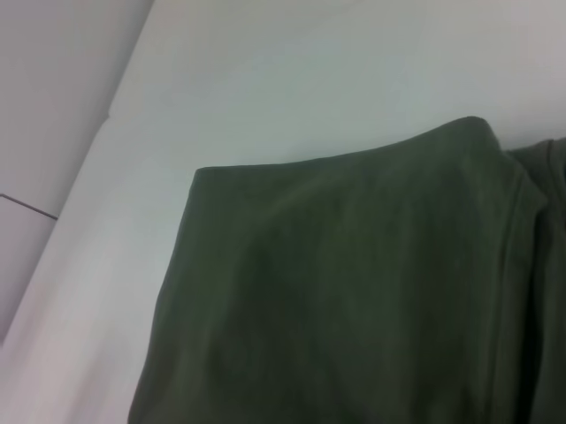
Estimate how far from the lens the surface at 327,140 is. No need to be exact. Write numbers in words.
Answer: Three hundred sixty-seven millimetres.
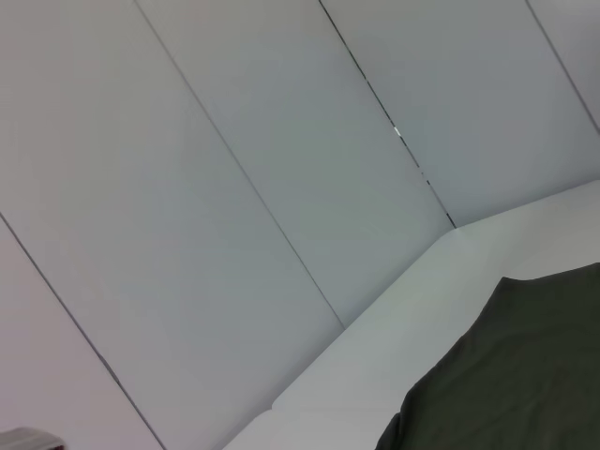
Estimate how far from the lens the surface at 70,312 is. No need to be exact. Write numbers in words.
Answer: Eight hundred twenty-one millimetres.
